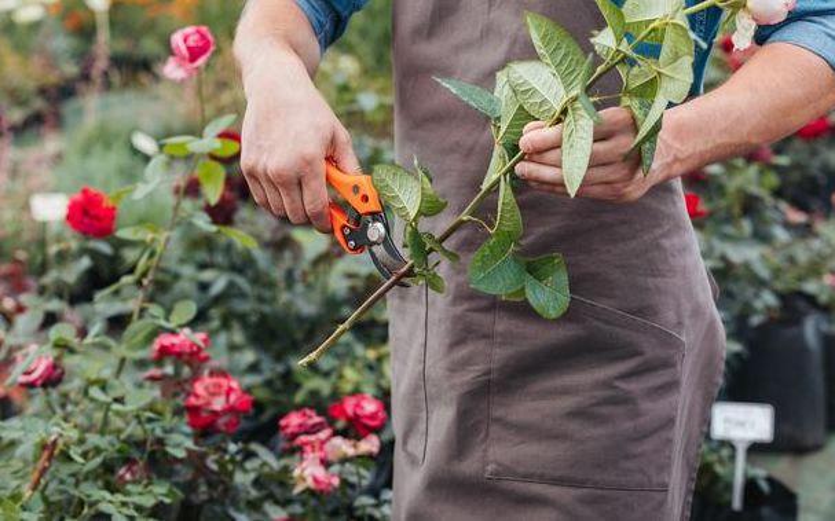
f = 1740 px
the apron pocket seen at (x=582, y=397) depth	70 inches
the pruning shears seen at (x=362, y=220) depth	66 inches
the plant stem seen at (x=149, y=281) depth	91 inches
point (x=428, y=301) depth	73 inches
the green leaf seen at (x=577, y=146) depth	59 inches
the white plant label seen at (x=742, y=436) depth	107 inches
